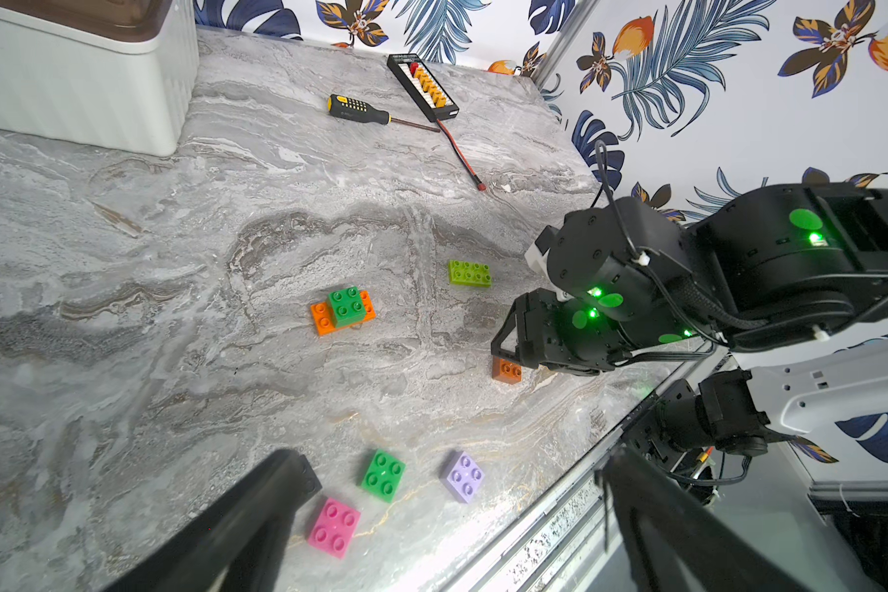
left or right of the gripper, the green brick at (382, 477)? Left.
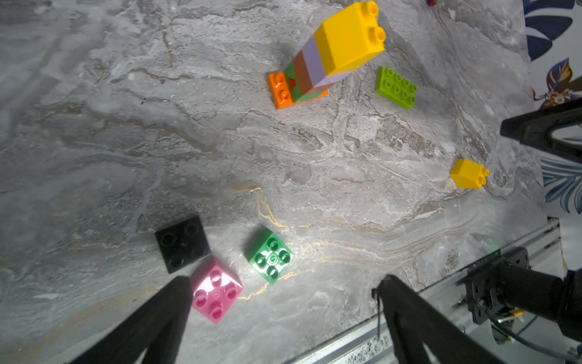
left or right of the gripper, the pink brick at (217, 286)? Left.
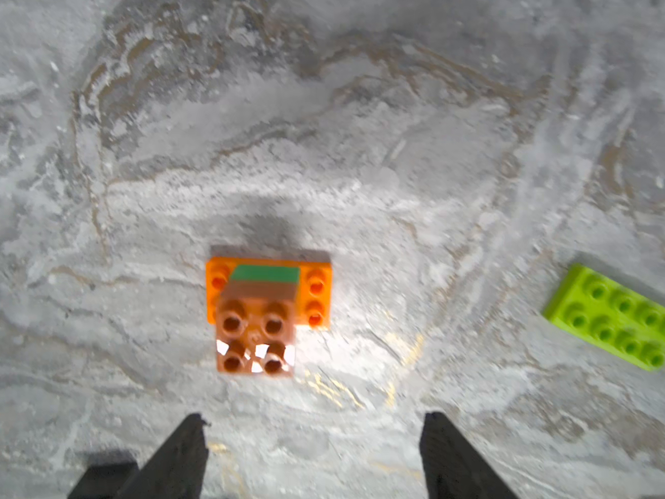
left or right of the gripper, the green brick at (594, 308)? Right.
